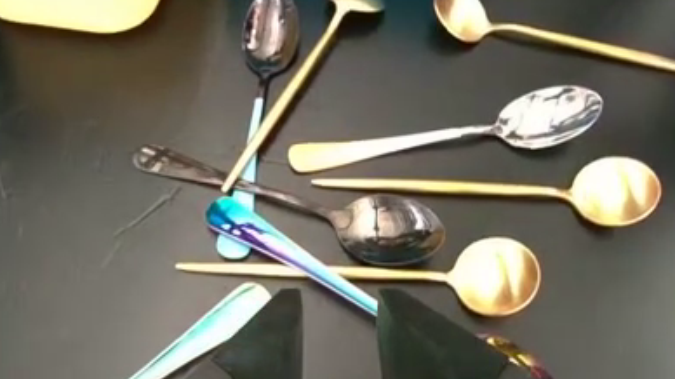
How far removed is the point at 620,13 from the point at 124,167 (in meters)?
0.321

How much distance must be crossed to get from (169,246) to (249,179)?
0.182 feet

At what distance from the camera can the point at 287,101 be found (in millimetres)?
328

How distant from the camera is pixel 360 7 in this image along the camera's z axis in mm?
350

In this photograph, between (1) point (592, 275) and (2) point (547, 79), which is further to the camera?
(2) point (547, 79)

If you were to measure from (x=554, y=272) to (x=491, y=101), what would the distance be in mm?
106

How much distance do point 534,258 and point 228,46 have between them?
0.706 ft

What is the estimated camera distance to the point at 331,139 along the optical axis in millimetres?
322

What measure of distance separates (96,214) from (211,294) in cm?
7.9

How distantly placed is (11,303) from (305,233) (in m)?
0.153

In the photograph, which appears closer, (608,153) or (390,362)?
(390,362)

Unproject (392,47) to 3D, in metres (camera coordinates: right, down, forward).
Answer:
(0.032, -0.087, 0.355)

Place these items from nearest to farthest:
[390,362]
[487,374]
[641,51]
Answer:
1. [487,374]
2. [390,362]
3. [641,51]

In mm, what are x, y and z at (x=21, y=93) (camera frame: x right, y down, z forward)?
(-191, -59, 325)

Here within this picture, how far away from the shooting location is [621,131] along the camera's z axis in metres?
0.335

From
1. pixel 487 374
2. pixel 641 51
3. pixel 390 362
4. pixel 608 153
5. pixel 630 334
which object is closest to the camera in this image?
pixel 487 374

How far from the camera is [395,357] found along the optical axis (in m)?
0.091

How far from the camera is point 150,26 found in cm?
35.4

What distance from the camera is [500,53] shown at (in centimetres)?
35.7

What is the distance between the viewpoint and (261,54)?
1.092ft

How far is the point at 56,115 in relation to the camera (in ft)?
1.047

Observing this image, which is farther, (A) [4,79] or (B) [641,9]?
(B) [641,9]

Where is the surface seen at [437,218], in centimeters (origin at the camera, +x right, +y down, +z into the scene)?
(5.2, 1.5, 30.2)
